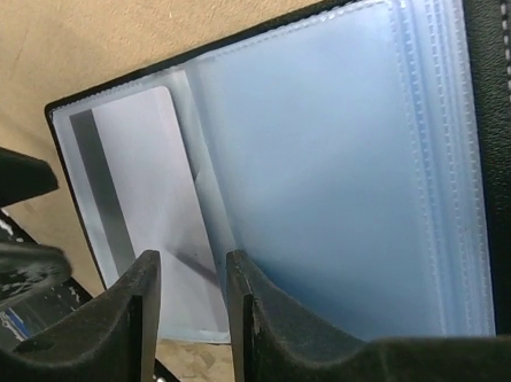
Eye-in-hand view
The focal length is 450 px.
<question>left/right distance from the fingertips to the card holder at (466, 274)
(in cm) Roughly is fine.</question>
<answer>Roughly 7 cm right.</answer>
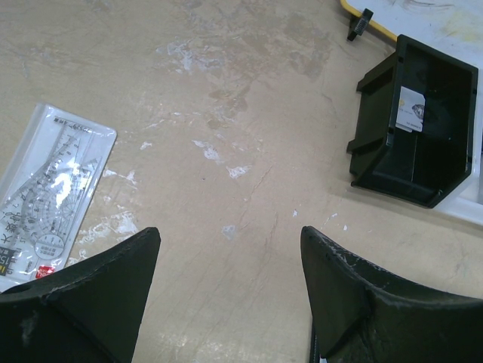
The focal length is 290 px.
<question>left/right distance from the fingertips to the white card at (410, 117)
(in cm) Roughly is fine.</question>
<answer>Roughly 24 cm right.</answer>
